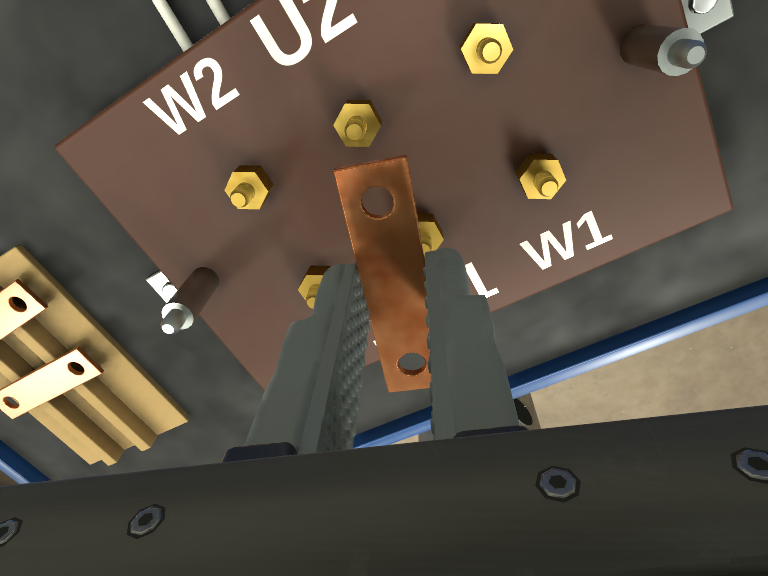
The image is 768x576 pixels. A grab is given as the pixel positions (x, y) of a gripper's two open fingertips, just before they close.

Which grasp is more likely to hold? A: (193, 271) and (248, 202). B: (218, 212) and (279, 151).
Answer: B

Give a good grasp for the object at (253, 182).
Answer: [[214, 151], [286, 215]]

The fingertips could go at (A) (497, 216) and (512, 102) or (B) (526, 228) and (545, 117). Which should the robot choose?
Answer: B

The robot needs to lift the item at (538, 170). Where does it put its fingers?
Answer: [[500, 205], [583, 144]]

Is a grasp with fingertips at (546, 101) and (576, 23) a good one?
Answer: No

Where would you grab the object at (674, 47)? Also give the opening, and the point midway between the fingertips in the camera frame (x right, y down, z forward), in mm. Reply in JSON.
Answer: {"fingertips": [[633, 86], [668, 4]], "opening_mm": 27, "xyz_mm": [94, -85, 177]}

